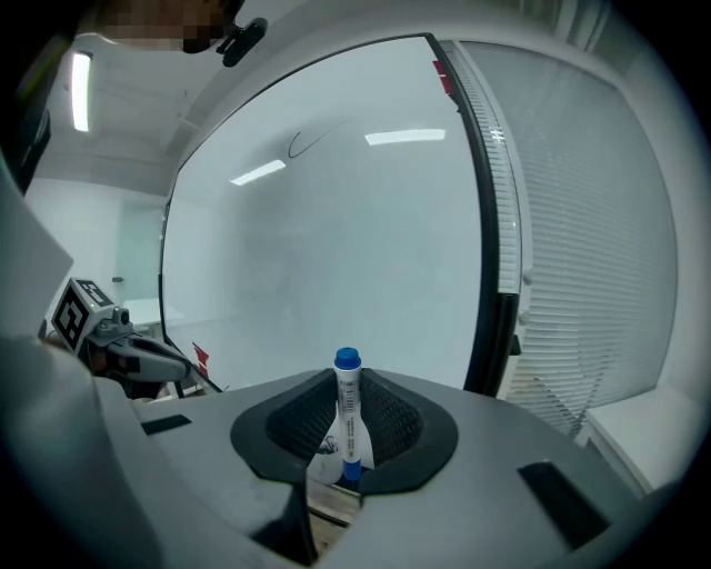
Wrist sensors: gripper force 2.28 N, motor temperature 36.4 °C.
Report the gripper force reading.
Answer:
The gripper force is 2.28 N.
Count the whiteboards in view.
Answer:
One whiteboard.
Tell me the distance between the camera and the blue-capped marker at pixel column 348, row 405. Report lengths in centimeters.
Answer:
9.9
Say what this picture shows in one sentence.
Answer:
A fisheye view of a gripper holding a blue-capped marker in front of a whiteboard in a bright white room.
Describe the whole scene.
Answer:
A gripper with dark, textured pads holds a white marker with a blue cap in front of a large whiteboard with a thin curved line drawn on it. To the right is a window-like panel with horizontal blinds, and at the left another device carries a block with a black-and-white square tag. The room has white walls and a bright ceiling light.
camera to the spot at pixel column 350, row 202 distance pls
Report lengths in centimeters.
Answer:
20.1
